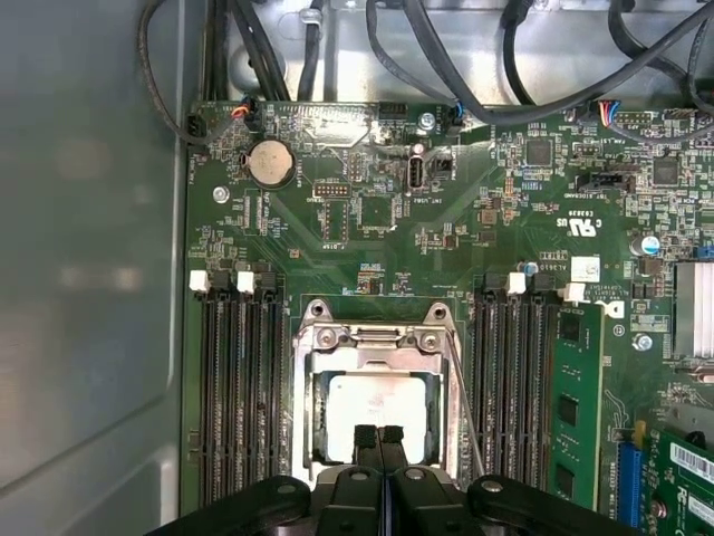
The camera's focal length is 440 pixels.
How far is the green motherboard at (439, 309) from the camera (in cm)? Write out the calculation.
Actual size ~ 22.4 cm
Endpoints: (185, 306), (675, 313)
Size in the image = sqrt((675 - 185)**2 + (313 - 306)**2) = 490 px
Distance = focal length * actual size / size in the image = 440 * 22.4 / 490 = 20.1 cm
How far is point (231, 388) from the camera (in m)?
0.203
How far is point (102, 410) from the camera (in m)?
0.148
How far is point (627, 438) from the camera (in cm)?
20.0
